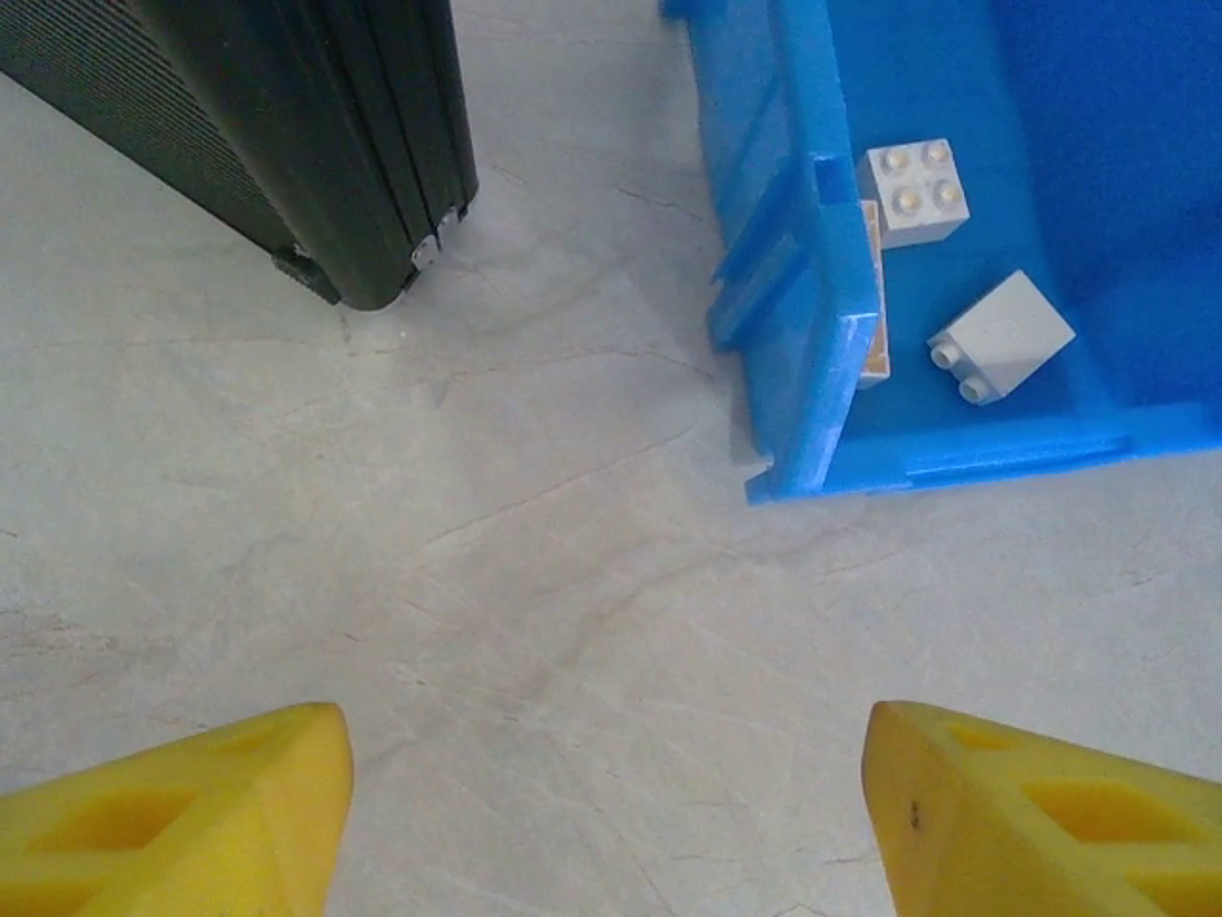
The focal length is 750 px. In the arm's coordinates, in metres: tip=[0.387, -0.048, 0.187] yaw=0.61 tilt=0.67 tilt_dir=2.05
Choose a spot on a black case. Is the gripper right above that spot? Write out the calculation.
Black case: at (289, 115)
Going straight down, the gripper lands at: (553, 663)
Offset right in the picture ≈ -0.058 m
Offset up in the picture ≈ 0.115 m
Picture right, in the arm's axes = (cos(yaw), sin(yaw)) = (cos(0.61), sin(0.61)) = (0.820, 0.573)
Picture up, in the arm's axes = (-sin(yaw), cos(yaw)) = (-0.573, 0.820)
Move = offset right × picture right + offset up × picture up = -0.058 × (0.820, 0.573) + 0.115 × (-0.573, 0.820) = (-0.113, 0.061) m
Goal = tip + move = (0.387, -0.048) + (-0.113, 0.061) = (0.274, 0.013) m
Distance to move = √((-0.113)² + 0.061²) = 0.128 m
Lined up (within 0.02 m)? 0.128 ≥ 0.02, so no
